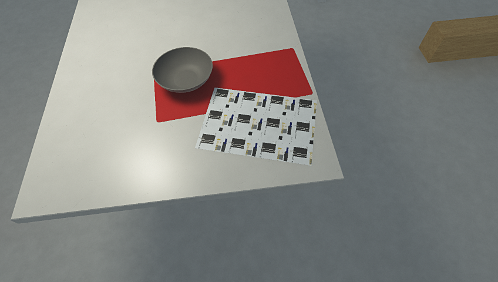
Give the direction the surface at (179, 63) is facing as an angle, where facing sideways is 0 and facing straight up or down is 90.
51 degrees
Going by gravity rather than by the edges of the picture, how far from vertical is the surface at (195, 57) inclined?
37 degrees
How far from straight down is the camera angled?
32 degrees
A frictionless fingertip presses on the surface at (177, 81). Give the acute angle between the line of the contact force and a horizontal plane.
90 degrees
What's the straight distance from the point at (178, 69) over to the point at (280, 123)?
14 inches
